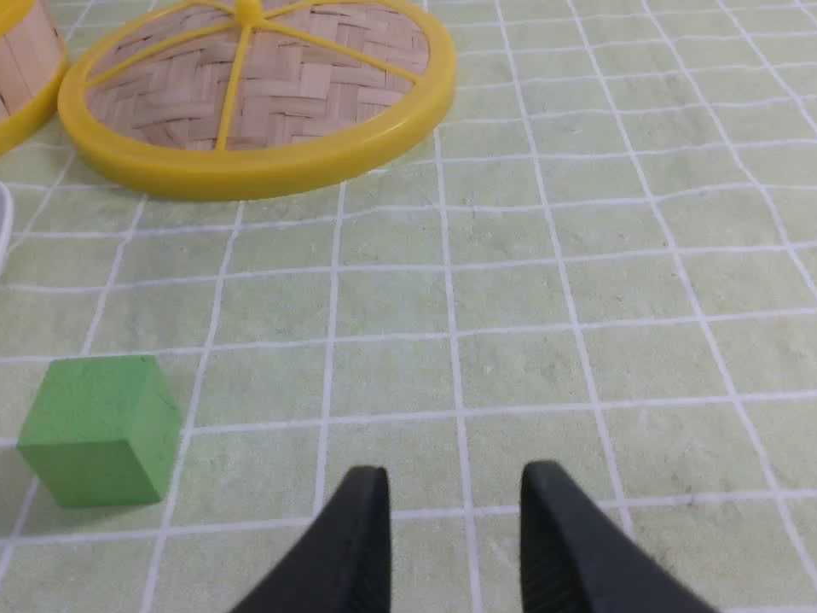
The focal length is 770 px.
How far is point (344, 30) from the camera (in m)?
0.441
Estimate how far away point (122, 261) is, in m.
0.347
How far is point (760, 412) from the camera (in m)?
0.270
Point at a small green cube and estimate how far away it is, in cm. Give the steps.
Location: (98, 431)
Endpoints: (20, 435), (181, 428)
Apparent size = √((181 − 20)² + (435 − 428)²) = 161 px
Physical size ≈ 5.2 cm
Depth = focal length × physical size ÷ apparent size = 770 × 5.2 ÷ 161 = 24.9 cm
